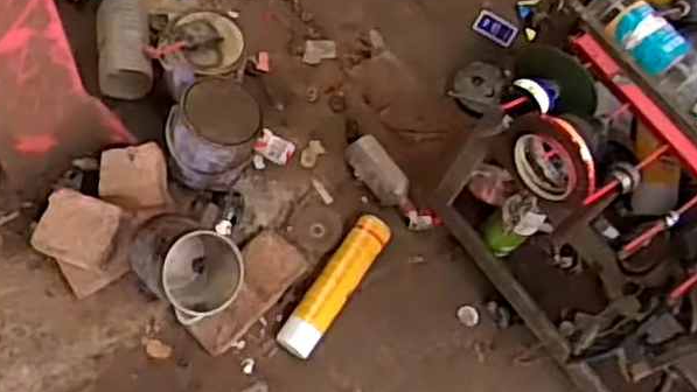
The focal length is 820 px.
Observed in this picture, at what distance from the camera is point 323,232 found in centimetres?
154.5

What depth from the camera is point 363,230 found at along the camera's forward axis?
152.1 cm

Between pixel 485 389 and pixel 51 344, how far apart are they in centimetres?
76.1

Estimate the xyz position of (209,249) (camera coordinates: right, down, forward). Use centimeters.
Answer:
(-24.7, 9.3, 144.2)

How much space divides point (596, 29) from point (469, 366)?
2.510 feet

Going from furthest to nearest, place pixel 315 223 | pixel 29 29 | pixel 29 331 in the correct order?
pixel 315 223
pixel 29 331
pixel 29 29

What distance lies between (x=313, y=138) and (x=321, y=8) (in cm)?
30.7

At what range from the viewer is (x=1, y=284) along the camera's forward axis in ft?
4.70

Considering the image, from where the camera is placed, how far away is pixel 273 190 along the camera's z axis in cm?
156.7

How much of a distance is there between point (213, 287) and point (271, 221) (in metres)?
0.18

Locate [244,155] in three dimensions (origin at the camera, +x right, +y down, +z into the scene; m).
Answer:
(-0.187, -0.073, 1.445)

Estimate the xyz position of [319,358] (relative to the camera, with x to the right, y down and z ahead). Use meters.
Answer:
(-0.054, 0.285, 1.467)

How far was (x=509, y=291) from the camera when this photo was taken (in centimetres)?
141.3

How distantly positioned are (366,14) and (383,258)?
1.827 feet

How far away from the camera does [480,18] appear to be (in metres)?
1.76

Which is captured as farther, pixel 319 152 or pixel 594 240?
pixel 319 152

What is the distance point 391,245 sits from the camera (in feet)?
5.06

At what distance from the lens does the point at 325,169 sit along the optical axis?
159.3 centimetres

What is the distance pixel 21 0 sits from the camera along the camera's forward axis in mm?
1041

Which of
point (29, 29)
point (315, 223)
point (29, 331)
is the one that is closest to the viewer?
point (29, 29)

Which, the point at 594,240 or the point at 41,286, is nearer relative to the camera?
the point at 594,240

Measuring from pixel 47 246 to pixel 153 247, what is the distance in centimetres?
20.8
